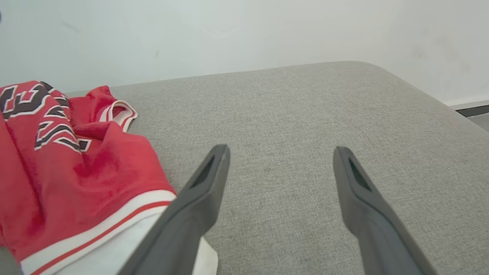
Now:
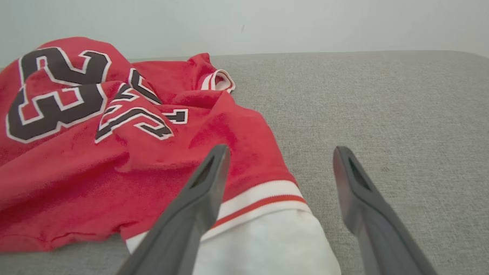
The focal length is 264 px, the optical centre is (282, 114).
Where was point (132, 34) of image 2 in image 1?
[33, 71]
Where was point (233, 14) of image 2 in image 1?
[143, 43]
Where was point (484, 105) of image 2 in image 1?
[357, 105]
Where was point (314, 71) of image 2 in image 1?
[218, 92]
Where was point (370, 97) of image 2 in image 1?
[264, 110]
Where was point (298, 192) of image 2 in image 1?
[172, 198]
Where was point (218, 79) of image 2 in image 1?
[119, 109]
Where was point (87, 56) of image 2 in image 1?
moved
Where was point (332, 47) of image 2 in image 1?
[247, 66]
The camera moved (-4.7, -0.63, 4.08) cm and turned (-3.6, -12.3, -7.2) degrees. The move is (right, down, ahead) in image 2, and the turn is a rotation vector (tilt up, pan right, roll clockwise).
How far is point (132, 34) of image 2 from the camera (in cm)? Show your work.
Same point in image 1: (33, 71)
Lens distortion: too large to triangulate
Estimated depth ~ 63.8 cm
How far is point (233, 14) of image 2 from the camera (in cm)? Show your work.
Same point in image 1: (143, 43)
Lens distortion: small
Corrected for the turn = (143, 43) rotated by (3.6, 12.3, 7.2) degrees = (217, 19)
Parallax in x = 217 - 233 = -16 px
Pixels from centre = 217 - 282 = -65 px
Depth = (focal length * move right - pixels from centre * move ahead) / parallax = (264 * (-4.7) - (-65) * 4.08) / (-16) = (-1240.8 - (-265.2)) / (-16) = -975.6 / (-16) = 61.0 cm
